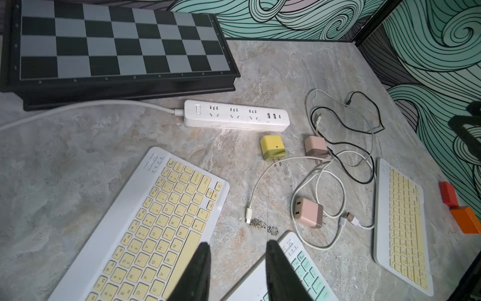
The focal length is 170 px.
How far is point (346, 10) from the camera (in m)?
0.56
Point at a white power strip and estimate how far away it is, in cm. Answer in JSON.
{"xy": [204, 114], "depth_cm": 32.1}
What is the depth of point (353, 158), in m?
0.43
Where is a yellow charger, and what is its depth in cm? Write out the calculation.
Pixel: (273, 147)
Edge pixels: (269, 135), (276, 160)
Size in pixels = √((276 − 269)² + (160 − 135)²) = 26 px
True size ≈ 5.0 cm
Depth = focal length × true size / size in pixels = 170 × 5.0 / 26 = 32.7 cm
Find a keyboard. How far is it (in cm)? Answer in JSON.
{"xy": [399, 230], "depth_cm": 37.8}
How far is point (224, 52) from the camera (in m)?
0.38
